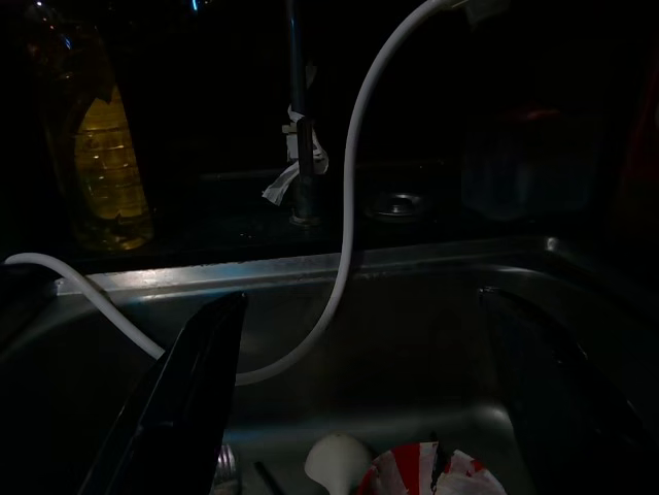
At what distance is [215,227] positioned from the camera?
464mm

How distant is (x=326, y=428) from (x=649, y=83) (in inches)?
18.15

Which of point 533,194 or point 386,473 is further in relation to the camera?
point 533,194

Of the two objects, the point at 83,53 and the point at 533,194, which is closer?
the point at 83,53

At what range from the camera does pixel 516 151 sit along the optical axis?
428 millimetres

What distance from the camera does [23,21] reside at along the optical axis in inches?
14.06

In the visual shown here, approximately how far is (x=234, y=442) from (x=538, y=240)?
39.1 cm

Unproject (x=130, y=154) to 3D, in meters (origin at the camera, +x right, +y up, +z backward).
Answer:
(-0.193, 0.083, -0.406)

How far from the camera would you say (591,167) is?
0.441m

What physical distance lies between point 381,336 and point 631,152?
0.300 m

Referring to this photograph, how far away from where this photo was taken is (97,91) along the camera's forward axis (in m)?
0.385

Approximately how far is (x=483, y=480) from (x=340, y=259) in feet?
0.773

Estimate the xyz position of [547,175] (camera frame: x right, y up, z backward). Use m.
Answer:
(0.234, 0.067, -0.441)

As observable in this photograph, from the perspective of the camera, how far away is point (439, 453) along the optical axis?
0.410 metres

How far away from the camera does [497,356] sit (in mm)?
99

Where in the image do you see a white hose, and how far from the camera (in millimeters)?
(350, 207), 398 millimeters

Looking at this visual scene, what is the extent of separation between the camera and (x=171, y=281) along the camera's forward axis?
0.408 m
